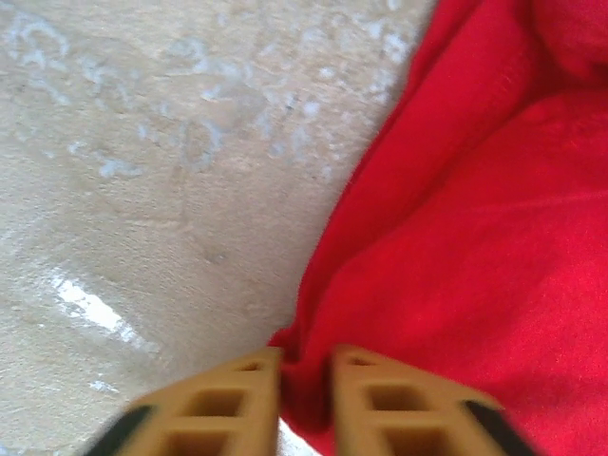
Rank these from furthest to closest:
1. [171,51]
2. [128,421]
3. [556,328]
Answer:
[556,328] → [171,51] → [128,421]

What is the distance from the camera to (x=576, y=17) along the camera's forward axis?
0.084 m

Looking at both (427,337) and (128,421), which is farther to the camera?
(427,337)

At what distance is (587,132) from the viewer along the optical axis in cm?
9.2

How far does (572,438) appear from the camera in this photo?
0.107 m

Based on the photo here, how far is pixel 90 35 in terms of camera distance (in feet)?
0.255

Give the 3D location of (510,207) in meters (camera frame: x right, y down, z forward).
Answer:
(0.054, -0.005, 0.095)

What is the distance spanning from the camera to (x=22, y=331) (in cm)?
8.6

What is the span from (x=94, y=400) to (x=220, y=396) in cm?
4.2

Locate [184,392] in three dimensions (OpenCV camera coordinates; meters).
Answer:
(-0.022, 0.031, 0.069)

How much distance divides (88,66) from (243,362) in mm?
72

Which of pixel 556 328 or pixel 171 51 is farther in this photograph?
pixel 556 328

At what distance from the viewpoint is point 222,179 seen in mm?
87

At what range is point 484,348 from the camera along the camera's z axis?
10.0 cm

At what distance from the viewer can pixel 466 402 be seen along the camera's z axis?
6.3 cm

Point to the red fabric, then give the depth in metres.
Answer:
(456, 238), 0.095 metres

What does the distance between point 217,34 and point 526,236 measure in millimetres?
92
